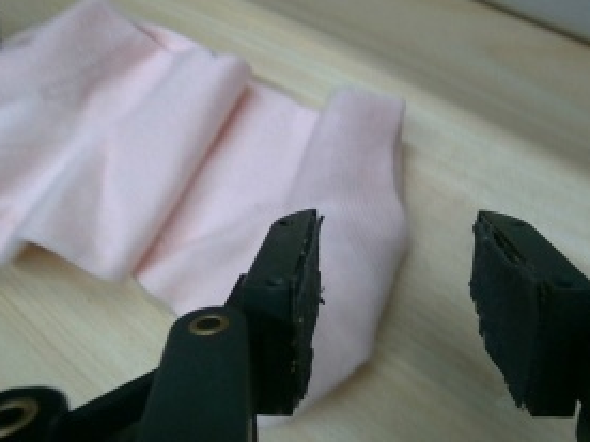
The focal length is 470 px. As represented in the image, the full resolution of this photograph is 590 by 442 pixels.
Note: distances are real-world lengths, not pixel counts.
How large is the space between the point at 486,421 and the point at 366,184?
70mm

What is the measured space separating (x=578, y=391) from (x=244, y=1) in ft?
0.616

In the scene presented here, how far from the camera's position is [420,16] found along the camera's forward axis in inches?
6.59

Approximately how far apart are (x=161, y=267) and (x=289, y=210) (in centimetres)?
5.0

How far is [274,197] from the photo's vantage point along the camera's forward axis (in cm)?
15.5

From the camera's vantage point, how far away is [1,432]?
57mm

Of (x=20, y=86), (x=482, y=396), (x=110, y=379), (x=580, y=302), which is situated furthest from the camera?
(x=20, y=86)

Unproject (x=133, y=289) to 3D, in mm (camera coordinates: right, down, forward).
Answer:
(-52, 22, 160)

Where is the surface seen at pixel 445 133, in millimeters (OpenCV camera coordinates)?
(49, -29, 146)

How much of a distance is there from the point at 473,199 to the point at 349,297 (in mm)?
49

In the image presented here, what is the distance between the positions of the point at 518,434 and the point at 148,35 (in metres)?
0.188

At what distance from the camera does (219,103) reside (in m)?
0.160

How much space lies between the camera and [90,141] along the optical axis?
0.556 feet

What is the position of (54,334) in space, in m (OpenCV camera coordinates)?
(-0.077, 0.037, 0.162)

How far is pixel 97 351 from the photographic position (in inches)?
6.11

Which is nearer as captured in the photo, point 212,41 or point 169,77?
point 169,77

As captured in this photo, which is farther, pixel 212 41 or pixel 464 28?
pixel 212 41

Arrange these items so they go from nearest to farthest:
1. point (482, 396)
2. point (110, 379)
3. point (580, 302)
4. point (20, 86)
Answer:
1. point (580, 302)
2. point (482, 396)
3. point (110, 379)
4. point (20, 86)

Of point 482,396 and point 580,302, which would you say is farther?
point 482,396

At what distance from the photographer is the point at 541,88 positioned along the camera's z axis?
0.142 m

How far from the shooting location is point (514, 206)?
13.1 cm

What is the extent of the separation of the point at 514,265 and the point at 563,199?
69 mm

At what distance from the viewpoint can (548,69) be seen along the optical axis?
0.144 m
